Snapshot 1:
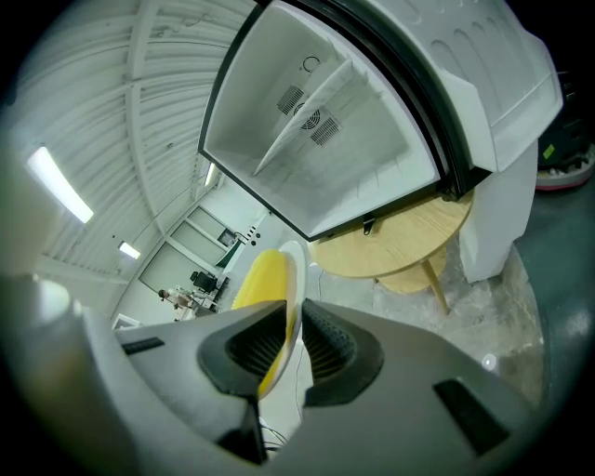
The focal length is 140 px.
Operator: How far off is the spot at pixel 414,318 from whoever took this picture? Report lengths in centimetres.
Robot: 58.8
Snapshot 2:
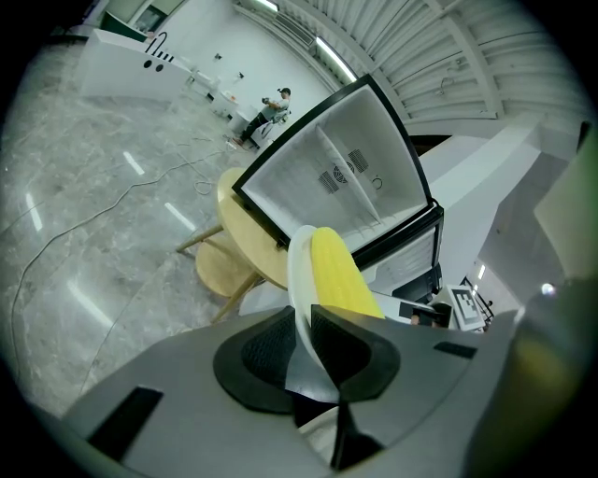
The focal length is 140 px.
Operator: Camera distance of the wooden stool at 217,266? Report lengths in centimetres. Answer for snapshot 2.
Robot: 68.1
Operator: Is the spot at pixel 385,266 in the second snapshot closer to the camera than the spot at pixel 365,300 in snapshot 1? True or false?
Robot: True
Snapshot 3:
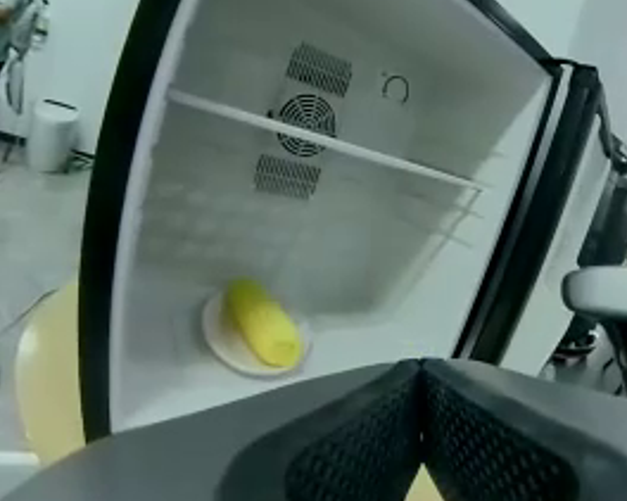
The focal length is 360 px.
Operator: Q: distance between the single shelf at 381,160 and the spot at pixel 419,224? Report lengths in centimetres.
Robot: 20.4
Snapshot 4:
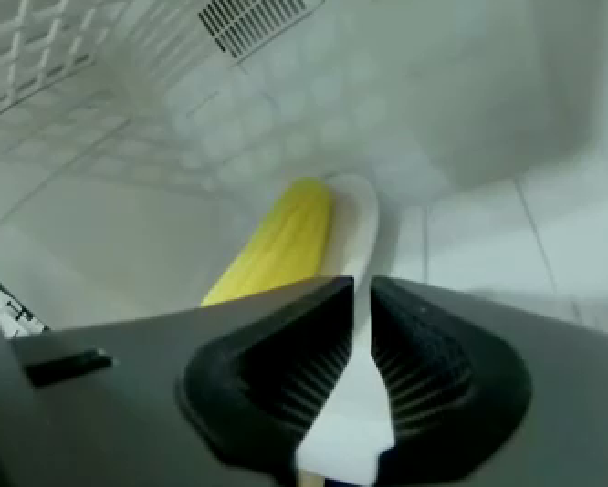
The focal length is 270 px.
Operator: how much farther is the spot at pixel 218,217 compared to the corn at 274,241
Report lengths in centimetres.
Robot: 14.8
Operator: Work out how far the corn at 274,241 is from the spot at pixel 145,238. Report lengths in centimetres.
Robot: 15.9
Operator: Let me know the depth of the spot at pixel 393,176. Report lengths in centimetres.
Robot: 21.3
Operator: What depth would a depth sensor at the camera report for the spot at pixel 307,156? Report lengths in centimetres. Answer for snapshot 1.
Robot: 46.2
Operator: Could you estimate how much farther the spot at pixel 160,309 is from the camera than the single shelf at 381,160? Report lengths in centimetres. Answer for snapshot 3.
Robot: 11.6
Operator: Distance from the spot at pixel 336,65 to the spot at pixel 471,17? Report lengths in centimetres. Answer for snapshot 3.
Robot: 21.5
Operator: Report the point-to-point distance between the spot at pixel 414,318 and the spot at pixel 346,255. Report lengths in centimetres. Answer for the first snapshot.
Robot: 71.7
